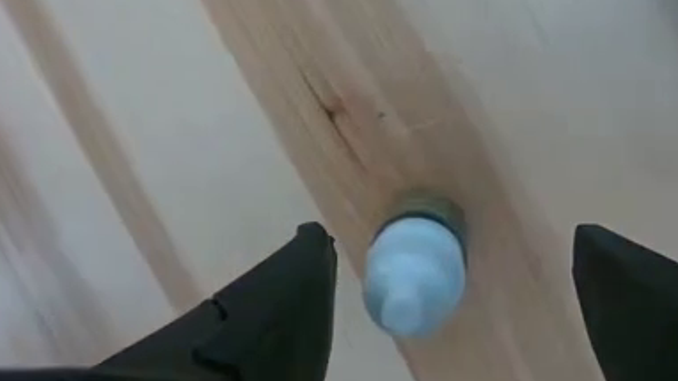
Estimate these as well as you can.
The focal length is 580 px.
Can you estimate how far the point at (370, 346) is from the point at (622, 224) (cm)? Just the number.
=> 6.4
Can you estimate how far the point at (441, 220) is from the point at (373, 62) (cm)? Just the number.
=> 4.0
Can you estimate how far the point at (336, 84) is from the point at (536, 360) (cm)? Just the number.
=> 7.8
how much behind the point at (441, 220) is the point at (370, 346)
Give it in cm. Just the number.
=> 2.8
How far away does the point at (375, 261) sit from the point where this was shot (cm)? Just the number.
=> 9.6
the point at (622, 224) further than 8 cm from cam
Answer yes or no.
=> Yes
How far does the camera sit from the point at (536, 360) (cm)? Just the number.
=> 13.2
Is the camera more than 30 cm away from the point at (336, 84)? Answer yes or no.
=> No
